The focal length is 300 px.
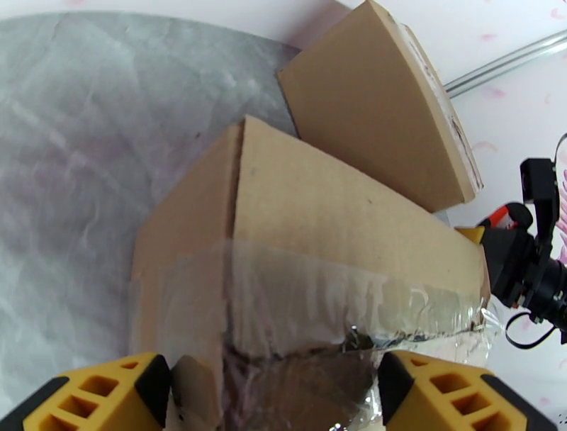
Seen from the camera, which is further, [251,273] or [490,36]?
[490,36]

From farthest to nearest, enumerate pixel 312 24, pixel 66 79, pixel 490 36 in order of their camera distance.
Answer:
pixel 490 36, pixel 312 24, pixel 66 79

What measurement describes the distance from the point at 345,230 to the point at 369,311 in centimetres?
3.1

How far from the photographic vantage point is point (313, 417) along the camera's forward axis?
0.256 feet

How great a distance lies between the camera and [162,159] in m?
0.240

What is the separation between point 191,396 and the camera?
0.077 m

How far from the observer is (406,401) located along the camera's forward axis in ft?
0.225

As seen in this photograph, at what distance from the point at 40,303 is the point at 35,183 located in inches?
3.50

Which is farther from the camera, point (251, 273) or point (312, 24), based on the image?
point (312, 24)

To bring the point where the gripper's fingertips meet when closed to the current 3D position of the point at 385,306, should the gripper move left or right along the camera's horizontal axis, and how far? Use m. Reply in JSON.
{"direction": "right", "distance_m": 0.040}

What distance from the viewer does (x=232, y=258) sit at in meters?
0.078

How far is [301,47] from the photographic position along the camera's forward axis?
16.11 inches

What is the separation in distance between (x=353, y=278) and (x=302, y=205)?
0.031 metres

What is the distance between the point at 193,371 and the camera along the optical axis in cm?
7.9

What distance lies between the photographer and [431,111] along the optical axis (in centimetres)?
22.4

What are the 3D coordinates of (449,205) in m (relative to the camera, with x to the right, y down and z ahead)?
(0.153, -0.015, 0.230)

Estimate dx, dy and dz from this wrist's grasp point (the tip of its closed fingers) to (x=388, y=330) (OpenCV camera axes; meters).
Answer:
(0.041, -0.006, 0.015)

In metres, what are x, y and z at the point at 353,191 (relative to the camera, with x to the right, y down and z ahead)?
(0.029, -0.012, 0.112)

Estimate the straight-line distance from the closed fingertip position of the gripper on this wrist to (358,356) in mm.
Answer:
26

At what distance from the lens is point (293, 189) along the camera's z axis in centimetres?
9.5

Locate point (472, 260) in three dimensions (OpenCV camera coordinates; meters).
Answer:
(0.140, 0.027, 0.177)

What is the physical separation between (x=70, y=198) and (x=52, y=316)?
0.291 ft

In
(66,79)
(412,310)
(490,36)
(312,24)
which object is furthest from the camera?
(490,36)

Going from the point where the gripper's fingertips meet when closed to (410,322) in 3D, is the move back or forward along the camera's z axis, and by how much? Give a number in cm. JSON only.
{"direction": "forward", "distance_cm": 2.4}

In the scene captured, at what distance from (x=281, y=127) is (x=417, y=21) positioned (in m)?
0.323

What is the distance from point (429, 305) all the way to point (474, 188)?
0.600 feet

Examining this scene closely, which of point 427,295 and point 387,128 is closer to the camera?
point 427,295
